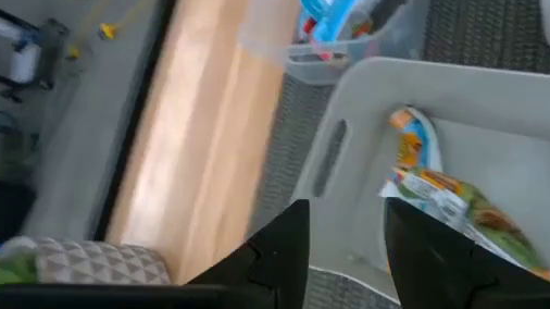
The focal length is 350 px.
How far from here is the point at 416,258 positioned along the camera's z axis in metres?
0.08

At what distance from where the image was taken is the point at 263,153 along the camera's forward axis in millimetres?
363

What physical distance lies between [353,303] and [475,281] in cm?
23.6

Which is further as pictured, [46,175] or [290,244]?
[46,175]

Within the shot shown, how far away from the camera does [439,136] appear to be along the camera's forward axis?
0.866ft

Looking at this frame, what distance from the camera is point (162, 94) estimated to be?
49.2 cm

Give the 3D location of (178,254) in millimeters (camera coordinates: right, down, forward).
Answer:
(-103, 108, 391)

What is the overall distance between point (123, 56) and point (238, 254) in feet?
9.49

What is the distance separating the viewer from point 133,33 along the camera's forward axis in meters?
2.66

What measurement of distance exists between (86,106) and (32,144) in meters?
0.69

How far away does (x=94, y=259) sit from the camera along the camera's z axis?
33.3cm

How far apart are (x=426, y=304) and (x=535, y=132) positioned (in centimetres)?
20.9

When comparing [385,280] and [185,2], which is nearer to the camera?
[385,280]

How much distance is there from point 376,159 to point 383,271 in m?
0.09

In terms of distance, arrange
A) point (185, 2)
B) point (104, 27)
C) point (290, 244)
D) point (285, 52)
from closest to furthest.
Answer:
point (290, 244)
point (285, 52)
point (185, 2)
point (104, 27)

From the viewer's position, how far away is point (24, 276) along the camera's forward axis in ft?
0.98

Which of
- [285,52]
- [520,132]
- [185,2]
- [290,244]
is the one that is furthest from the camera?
[185,2]

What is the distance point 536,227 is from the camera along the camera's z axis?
0.703 ft

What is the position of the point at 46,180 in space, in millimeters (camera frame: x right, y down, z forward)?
(-1693, 190, 2741)

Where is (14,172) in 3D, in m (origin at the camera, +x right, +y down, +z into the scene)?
(-1.994, 0.138, 2.852)

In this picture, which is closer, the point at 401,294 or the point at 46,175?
the point at 401,294

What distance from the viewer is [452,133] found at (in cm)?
25.9

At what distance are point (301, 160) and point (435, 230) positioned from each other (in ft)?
0.84
